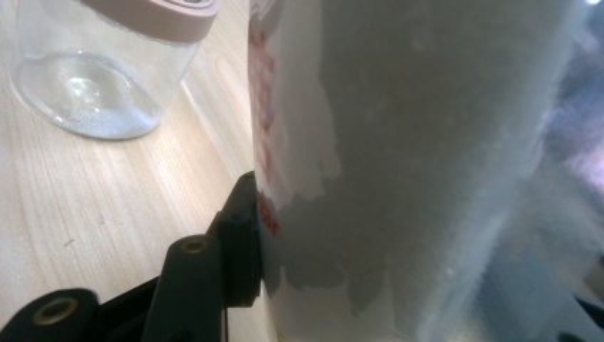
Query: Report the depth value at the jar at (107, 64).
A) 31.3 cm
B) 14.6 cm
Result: B)
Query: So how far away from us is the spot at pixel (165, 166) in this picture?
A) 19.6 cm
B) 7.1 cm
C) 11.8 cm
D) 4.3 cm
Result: A)
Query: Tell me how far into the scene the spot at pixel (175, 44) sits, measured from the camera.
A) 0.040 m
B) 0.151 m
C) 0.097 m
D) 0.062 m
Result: B)
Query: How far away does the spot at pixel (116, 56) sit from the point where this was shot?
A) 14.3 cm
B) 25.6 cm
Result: A)
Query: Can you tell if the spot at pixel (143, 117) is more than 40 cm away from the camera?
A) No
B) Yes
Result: A)
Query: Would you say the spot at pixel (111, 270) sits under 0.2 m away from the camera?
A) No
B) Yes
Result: B)
